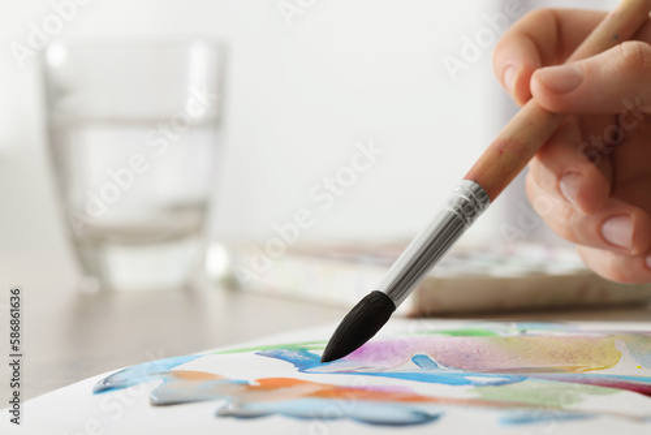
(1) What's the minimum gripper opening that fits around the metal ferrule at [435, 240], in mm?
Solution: 8 millimeters.
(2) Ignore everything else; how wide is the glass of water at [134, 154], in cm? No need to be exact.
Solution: 6 centimeters.
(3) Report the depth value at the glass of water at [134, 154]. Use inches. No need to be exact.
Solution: 18 inches.
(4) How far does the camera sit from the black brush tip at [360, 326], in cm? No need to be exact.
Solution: 30 centimeters.
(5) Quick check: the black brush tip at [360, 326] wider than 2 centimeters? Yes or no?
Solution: No.
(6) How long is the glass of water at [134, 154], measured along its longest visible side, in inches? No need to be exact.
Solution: 4 inches.
